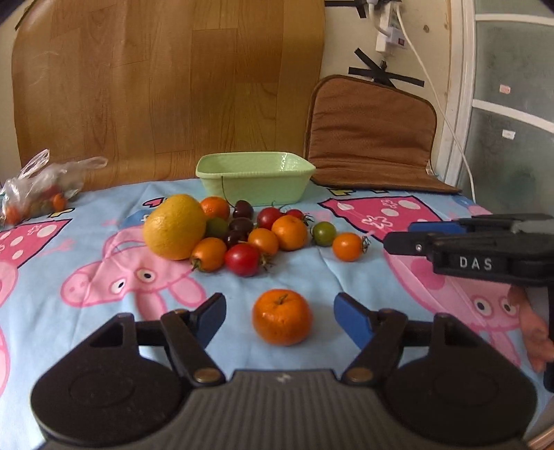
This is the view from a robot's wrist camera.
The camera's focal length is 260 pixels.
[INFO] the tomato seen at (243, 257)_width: 31 mm
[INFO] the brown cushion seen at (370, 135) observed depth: 558 mm
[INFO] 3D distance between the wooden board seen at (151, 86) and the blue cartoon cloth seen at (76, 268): 392 mm
